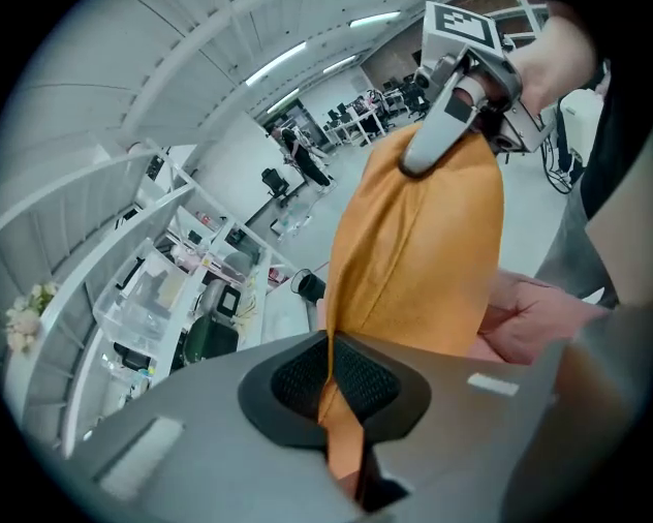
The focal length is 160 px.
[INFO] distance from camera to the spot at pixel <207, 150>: 2.88 metres.
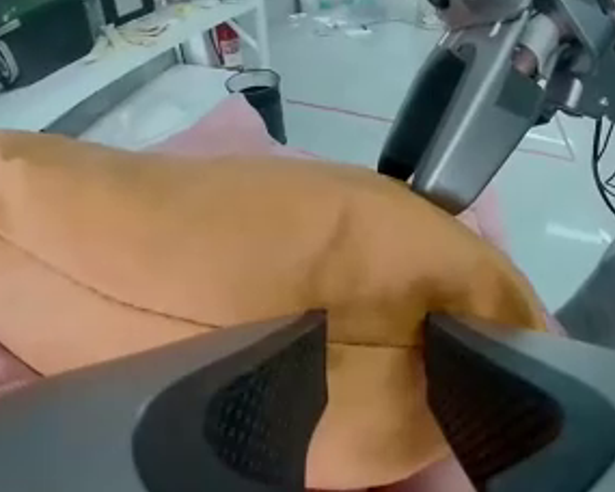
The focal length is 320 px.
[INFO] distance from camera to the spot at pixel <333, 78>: 1.87 metres.
